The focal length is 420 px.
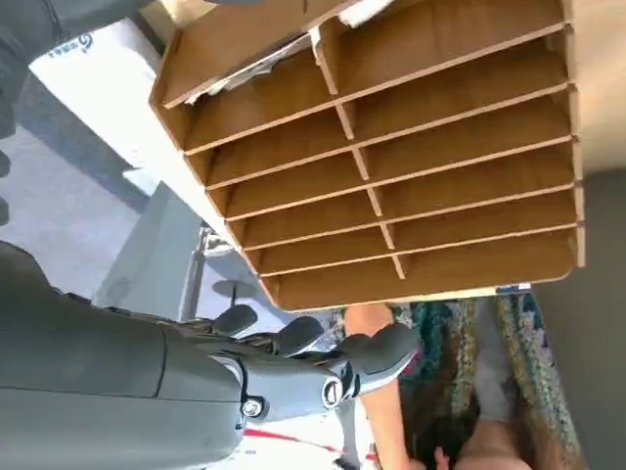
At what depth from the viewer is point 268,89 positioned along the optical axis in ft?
0.801

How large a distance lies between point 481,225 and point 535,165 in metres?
0.043

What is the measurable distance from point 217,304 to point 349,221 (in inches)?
117.88

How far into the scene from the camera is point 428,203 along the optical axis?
0.804 ft

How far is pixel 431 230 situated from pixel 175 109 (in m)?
0.172

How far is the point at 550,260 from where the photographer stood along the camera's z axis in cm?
25.5

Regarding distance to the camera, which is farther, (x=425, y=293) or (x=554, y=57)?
(x=425, y=293)

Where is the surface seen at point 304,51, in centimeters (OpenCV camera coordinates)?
(-0.5, -10.7, 24.8)

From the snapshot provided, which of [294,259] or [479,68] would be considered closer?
[479,68]

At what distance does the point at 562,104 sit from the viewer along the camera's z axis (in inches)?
8.17

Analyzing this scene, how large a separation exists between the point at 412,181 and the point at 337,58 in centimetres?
8.3

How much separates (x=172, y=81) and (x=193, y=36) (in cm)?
3.8

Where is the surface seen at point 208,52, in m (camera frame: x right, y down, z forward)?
(-0.060, -0.104, 0.238)

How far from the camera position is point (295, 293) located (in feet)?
1.037

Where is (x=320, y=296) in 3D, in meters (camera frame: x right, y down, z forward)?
(0.005, 0.044, 0.307)

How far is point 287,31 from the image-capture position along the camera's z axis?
0.202 meters

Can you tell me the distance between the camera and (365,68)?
0.707 ft

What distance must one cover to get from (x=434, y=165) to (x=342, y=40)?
0.282 feet

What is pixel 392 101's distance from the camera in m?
0.229

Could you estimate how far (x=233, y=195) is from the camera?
0.945ft
